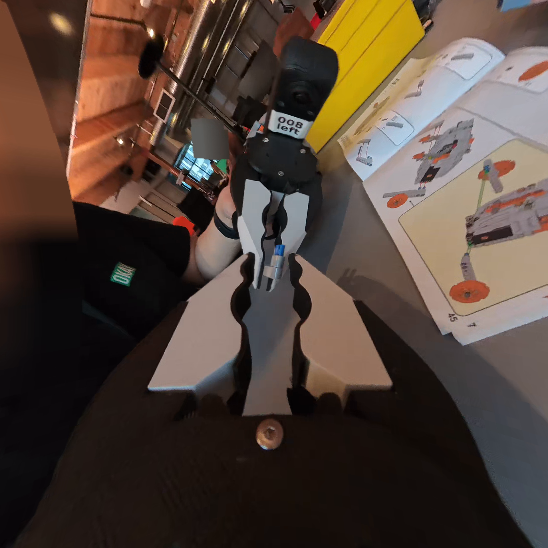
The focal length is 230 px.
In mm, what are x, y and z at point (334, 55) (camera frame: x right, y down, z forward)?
(42, -152, 160)

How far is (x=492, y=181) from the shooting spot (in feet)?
0.43

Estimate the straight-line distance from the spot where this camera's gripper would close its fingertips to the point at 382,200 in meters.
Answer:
0.11

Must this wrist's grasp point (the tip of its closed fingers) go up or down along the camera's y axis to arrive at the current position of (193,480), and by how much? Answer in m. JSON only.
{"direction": "down", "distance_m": 0.052}

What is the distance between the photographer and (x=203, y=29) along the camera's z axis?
16.160 feet

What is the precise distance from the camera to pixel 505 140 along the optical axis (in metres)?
0.14

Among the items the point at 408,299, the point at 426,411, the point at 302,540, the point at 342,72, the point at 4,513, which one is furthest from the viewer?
the point at 342,72

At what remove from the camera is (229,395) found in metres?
0.07

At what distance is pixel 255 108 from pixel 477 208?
2.09 m

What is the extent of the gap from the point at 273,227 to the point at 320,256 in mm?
65

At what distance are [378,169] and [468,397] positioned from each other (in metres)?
0.20

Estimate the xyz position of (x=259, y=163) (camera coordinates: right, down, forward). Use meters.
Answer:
(-0.014, -0.106, 0.221)

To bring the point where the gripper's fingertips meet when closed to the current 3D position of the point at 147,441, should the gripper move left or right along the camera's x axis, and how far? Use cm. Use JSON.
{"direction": "left", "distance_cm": 2.5}

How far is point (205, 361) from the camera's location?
0.07m

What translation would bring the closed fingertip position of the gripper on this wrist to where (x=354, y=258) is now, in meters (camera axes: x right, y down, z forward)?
(0.070, 0.000, 0.042)

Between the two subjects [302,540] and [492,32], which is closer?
[302,540]

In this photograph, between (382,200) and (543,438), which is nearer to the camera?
(543,438)

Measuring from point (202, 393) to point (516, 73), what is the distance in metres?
0.25

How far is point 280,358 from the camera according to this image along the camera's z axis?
208mm

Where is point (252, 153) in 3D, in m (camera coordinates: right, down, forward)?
(-0.021, -0.117, 0.223)

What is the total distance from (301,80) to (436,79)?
0.13 metres

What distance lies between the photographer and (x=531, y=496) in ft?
0.23

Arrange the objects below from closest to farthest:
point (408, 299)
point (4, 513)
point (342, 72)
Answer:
point (408, 299)
point (4, 513)
point (342, 72)

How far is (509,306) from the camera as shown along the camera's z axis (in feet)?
0.32

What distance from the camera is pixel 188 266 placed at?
445 mm

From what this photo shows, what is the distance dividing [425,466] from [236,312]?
6.8 centimetres
